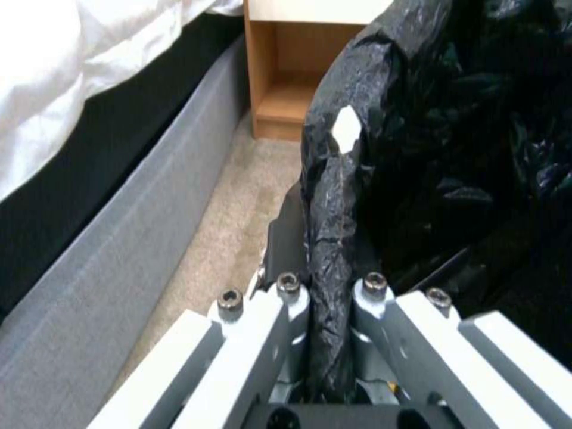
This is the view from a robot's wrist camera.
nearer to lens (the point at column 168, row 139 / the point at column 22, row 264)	the point at column 22, row 264
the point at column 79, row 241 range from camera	42.5 centimeters
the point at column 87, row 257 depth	41.7 centimeters
